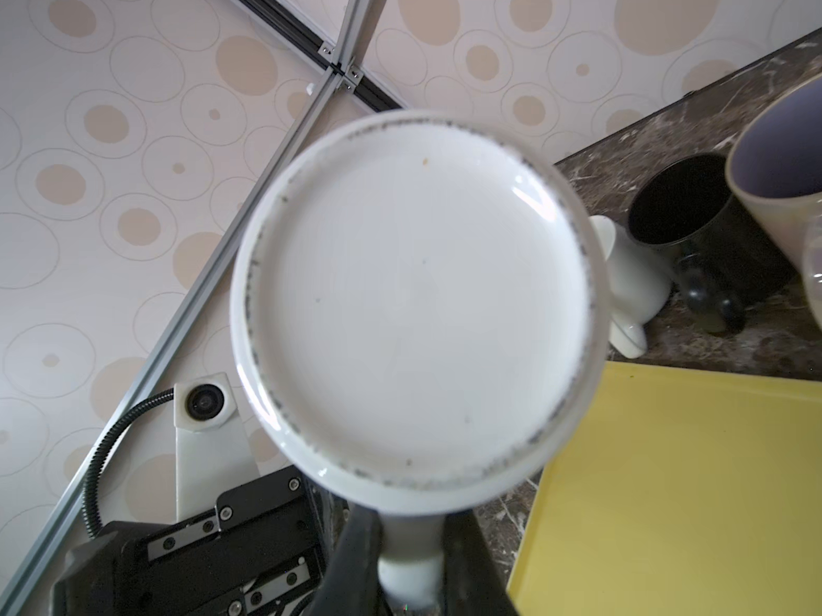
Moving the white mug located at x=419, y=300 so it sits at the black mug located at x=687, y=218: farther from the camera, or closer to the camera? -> Farther.
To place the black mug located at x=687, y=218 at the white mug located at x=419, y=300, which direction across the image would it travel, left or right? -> Left.
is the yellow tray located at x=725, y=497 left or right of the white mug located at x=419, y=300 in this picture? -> Right.
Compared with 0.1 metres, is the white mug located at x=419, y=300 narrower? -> Yep.
